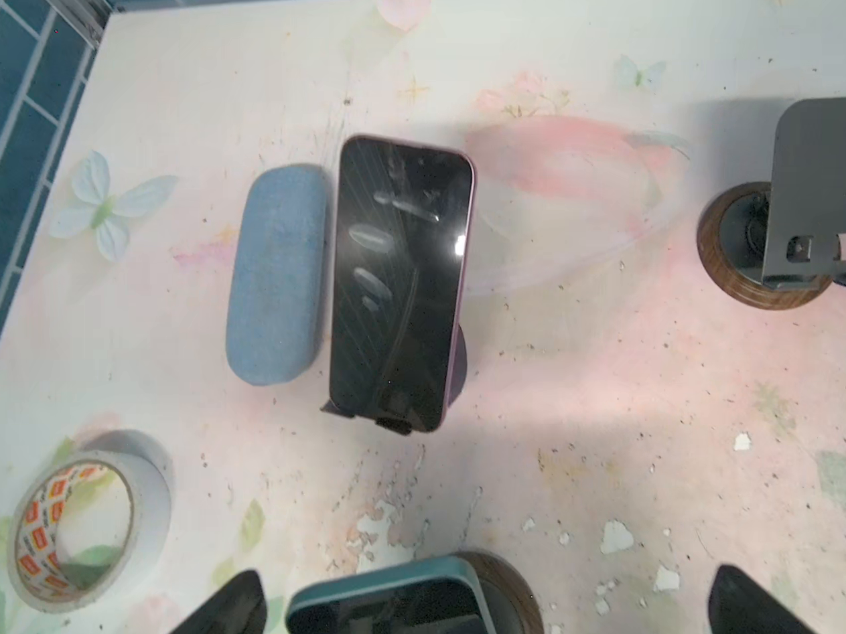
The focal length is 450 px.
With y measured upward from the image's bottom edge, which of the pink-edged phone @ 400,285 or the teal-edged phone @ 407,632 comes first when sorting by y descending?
The pink-edged phone
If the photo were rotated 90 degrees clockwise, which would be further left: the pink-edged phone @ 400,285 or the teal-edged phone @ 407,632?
The teal-edged phone
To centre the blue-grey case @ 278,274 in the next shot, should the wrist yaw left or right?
Left
